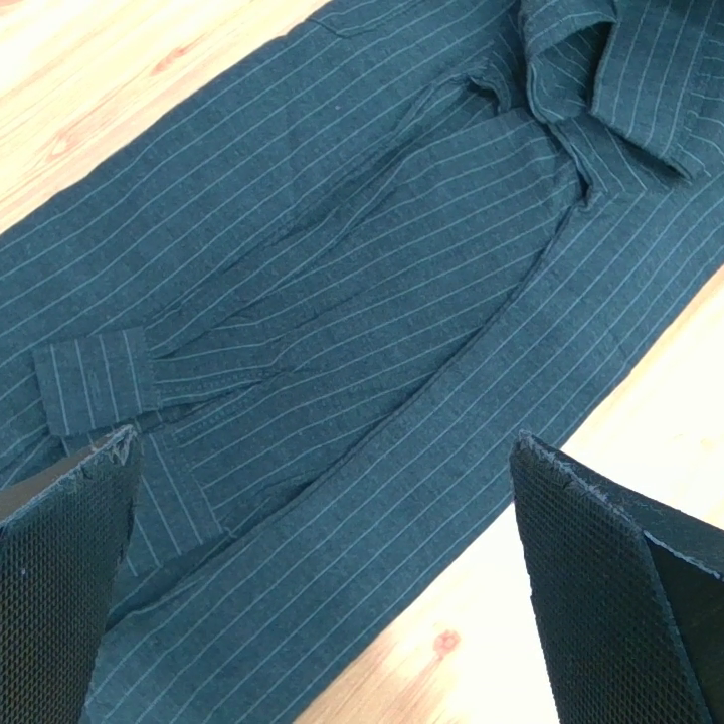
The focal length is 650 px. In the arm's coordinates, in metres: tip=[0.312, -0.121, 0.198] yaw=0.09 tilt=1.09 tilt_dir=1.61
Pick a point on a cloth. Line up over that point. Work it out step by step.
Cloth: pixel (355, 280)
Where the gripper would land: (287, 483)
Gap right in the picture ≈ 0.033 m
Gap up in the picture ≈ 0.107 m
Picture right, in the arm's axes = (cos(yaw), sin(yaw)) = (cos(0.09), sin(0.09)) = (0.996, 0.090)
Picture up, in the arm's axes = (-sin(yaw), cos(yaw)) = (-0.090, 0.996)
Move = gap right × picture right + gap up × picture up = 0.033 × (0.996, 0.090) + 0.107 × (-0.090, 0.996) = (0.023, 0.110) m
New position = tip + move = (0.312, -0.121) + (0.023, 0.110) = (0.335, -0.011) m
Distance to move = √(0.023² + 0.110²) = 0.112 m
Lined up already (within 0.02 m)? 0.112 ≥ 0.02, so no
